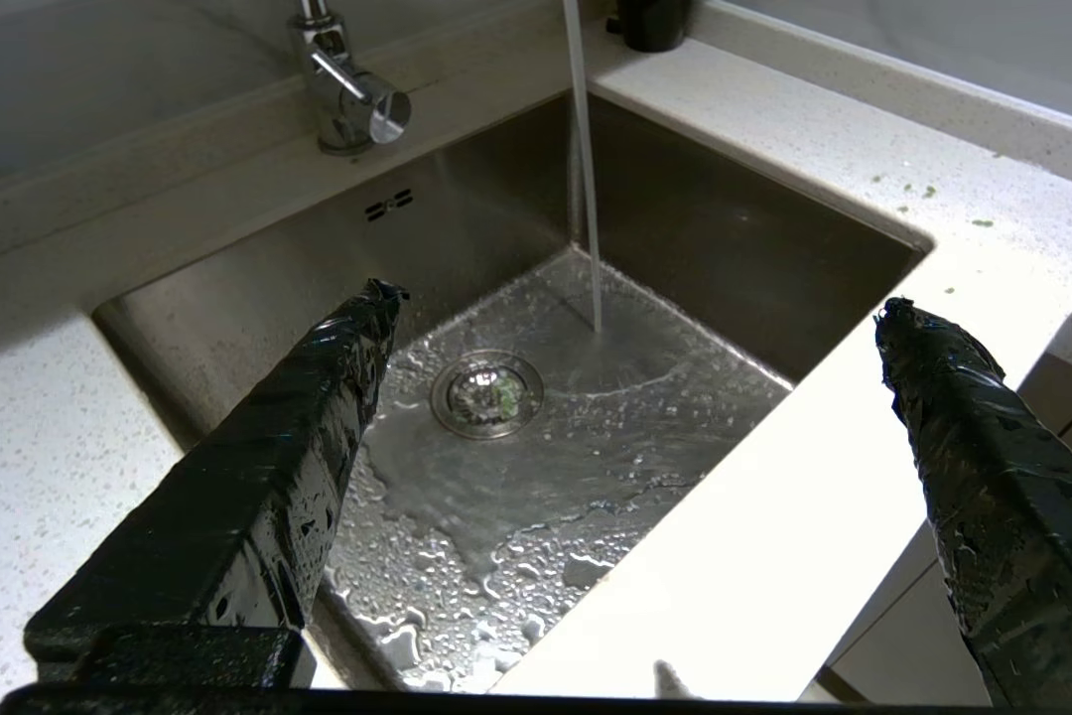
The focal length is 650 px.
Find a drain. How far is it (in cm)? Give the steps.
Position in the image: (489, 388)
Edge pixels: (431, 394), (543, 394)
Size in pixels = 543 − 431 = 112 px
Physical size ≈ 11.9 cm
Distance from the camera = focal length × physical size ÷ size in pixels = 650 × 11.9 ÷ 112 = 69.1 cm
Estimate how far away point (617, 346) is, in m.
0.721
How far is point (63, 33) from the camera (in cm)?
45.8
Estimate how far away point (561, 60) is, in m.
0.709
